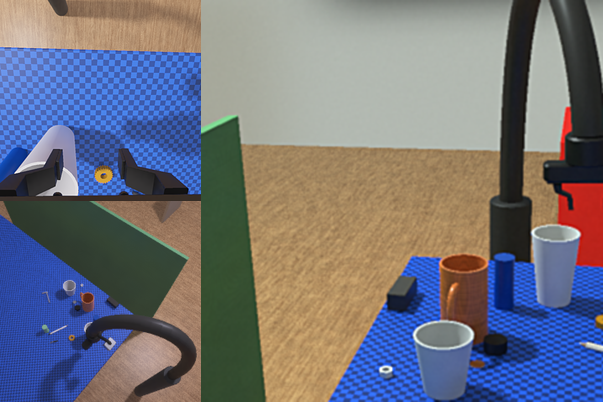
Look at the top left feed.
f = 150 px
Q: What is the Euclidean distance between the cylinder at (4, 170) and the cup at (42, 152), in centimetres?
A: It comes to 9.1 cm.
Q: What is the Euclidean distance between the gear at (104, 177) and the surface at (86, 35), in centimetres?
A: It comes to 94.5 cm.
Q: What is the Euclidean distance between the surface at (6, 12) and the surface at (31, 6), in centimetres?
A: It comes to 16.7 cm.
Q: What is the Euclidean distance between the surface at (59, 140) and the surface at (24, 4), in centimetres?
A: It comes to 107.3 cm.
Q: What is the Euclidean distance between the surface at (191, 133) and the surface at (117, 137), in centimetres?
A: It comes to 13.8 cm.
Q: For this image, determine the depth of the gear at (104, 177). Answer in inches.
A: The camera is 11.4 in from the gear at (104, 177).
